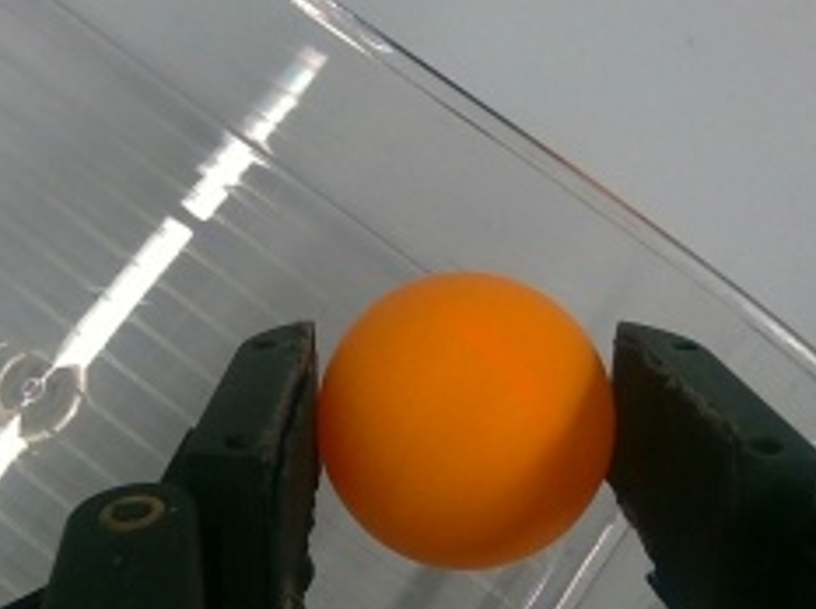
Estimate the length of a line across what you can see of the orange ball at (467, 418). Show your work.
Real size ≈ 3.4 cm
Edges: (363, 524), (568, 318)
Size in pixels = √((568 - 363)² + (524 - 318)²) = 291 px
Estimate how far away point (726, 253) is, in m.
0.19
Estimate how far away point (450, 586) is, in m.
0.17
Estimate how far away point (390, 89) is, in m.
0.19
